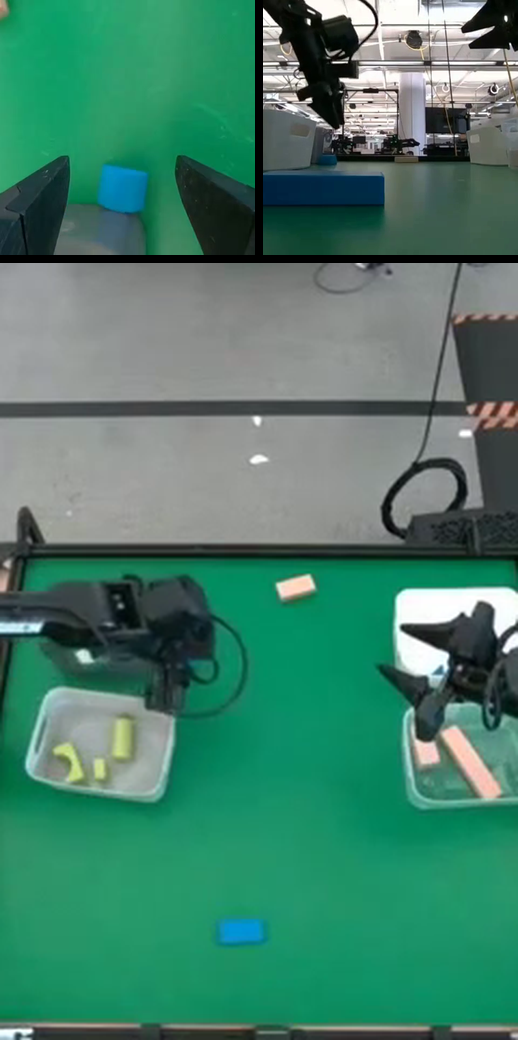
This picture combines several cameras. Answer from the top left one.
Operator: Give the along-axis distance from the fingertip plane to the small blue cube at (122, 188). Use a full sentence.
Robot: Along where the gripper points, the separation between its tips and the small blue cube at (122, 188) is 5.1 centimetres.
